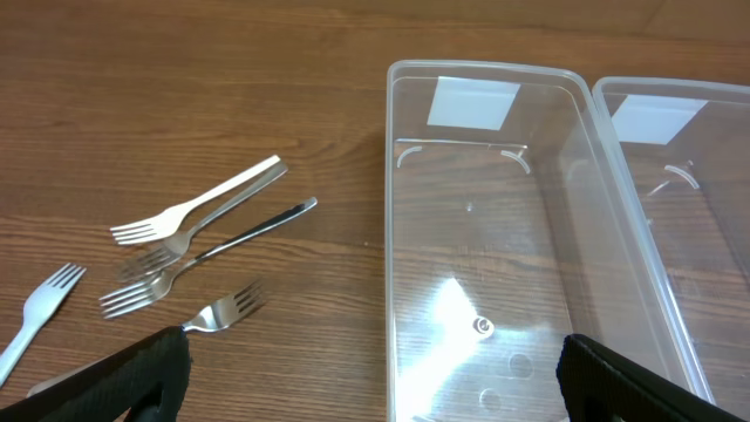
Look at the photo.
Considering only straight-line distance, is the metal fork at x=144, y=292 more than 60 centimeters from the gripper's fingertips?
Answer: no
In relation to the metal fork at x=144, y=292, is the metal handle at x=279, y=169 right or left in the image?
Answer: right
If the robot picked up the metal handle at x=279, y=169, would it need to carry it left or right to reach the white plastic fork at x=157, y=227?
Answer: left
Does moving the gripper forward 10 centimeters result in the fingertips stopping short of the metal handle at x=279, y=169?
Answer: yes
